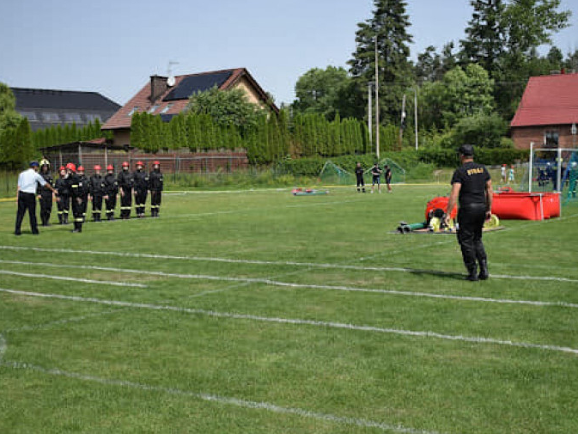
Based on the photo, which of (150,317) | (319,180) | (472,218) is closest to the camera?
(150,317)

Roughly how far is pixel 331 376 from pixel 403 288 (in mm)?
4530

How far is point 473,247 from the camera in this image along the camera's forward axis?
10922 millimetres

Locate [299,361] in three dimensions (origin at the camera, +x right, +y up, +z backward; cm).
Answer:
(10, -136, -684)

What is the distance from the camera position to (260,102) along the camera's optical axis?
239 ft

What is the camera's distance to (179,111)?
6854 cm

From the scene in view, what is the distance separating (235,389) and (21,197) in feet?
49.0

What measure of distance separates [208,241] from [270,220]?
236 inches

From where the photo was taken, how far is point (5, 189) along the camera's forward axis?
153 feet

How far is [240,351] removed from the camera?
23.7ft

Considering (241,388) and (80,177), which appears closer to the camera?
(241,388)

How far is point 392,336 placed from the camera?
7766 mm

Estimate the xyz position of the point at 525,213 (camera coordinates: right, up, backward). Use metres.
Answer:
(7.16, 0.10, -21.83)

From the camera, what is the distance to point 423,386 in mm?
5993

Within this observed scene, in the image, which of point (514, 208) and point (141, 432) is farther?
point (514, 208)

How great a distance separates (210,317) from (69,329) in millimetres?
1643

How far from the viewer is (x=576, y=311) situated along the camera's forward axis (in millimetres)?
8844

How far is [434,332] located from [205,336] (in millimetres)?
2484

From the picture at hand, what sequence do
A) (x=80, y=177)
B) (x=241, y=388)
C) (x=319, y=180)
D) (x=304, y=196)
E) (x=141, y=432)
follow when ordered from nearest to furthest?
(x=141, y=432), (x=241, y=388), (x=80, y=177), (x=304, y=196), (x=319, y=180)

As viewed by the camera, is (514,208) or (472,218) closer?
(472,218)

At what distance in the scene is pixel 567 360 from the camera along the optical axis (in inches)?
264

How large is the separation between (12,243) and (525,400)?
14.9 m

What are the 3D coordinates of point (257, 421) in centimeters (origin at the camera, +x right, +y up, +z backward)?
(-23, -148, -528)
